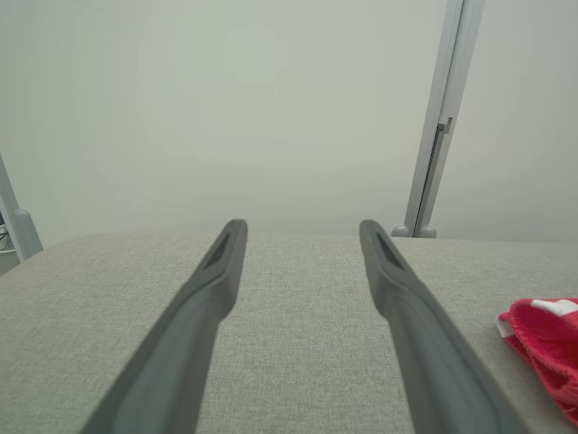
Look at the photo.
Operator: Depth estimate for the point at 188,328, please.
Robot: 6.7 cm.
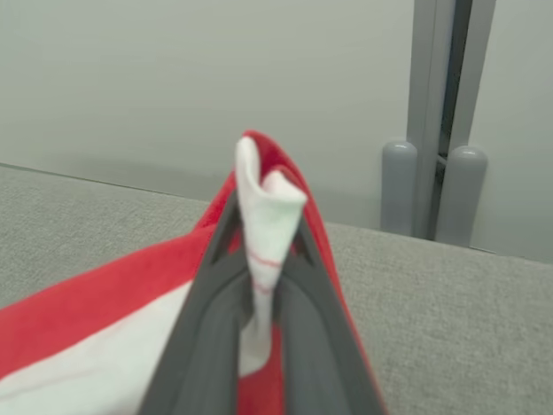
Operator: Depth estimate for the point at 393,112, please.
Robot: 46.8 cm.
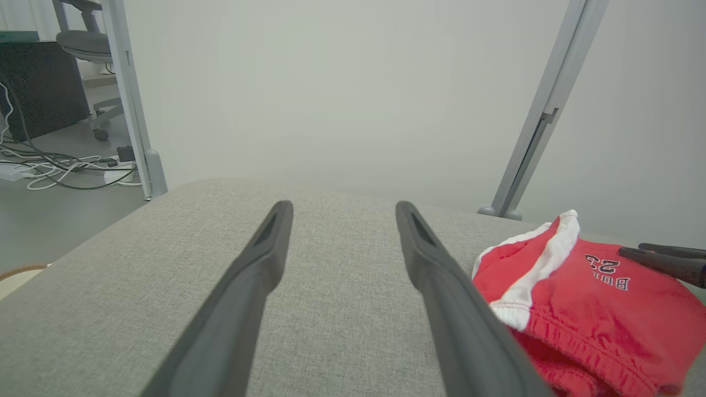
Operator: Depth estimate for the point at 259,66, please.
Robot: 64.3 cm.
